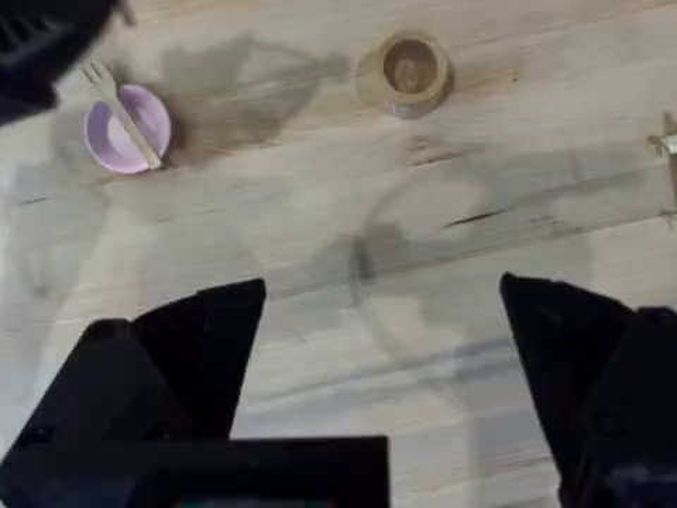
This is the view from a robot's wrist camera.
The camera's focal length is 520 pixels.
Estimate depth: the spot at (x=281, y=30). Use a full sentence.
=> Seen from the camera, the spot at (x=281, y=30) lies at a depth of 47.0 cm.
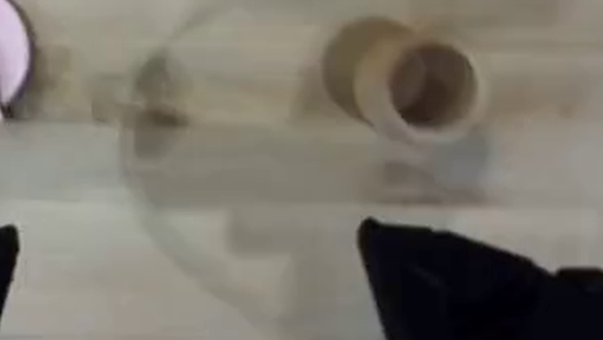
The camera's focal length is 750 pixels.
Estimate depth: the spot at (x=402, y=117). Use a full sentence.
=> Seen from the camera, the spot at (x=402, y=117) lies at a depth of 42.6 cm.
